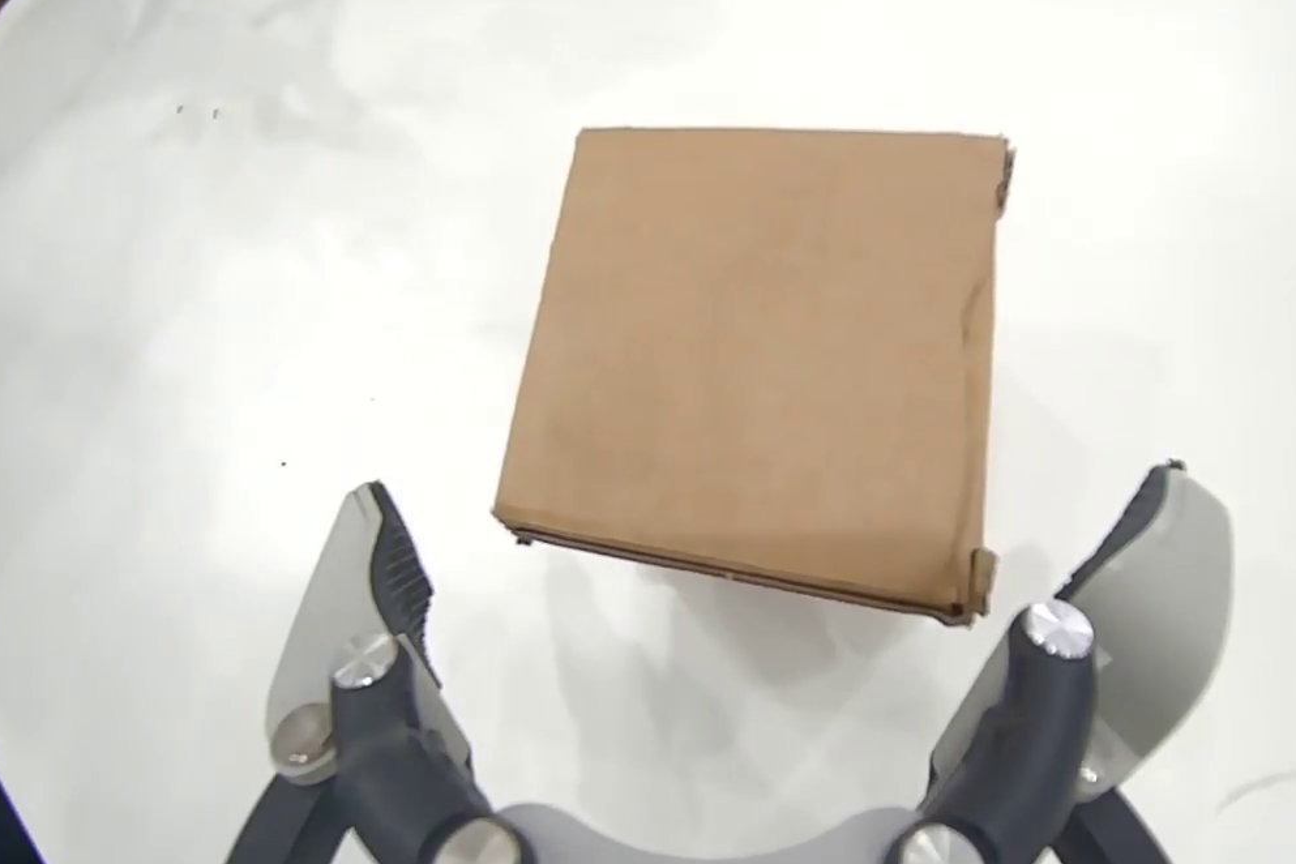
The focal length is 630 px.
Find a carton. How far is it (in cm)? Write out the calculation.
Location: (758, 354)
Edge pixels: (526, 358), (990, 379)
Apparent span = sqrt((990 - 526)**2 + (379 - 358)**2) = 464 px
Physical span ~ 8.1 cm
Distance = focal length * physical span / apparent span = 630 * 8.1 / 464 = 11.0 cm
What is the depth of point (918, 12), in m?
0.206
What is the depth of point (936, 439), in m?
0.100
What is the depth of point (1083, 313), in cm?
17.9
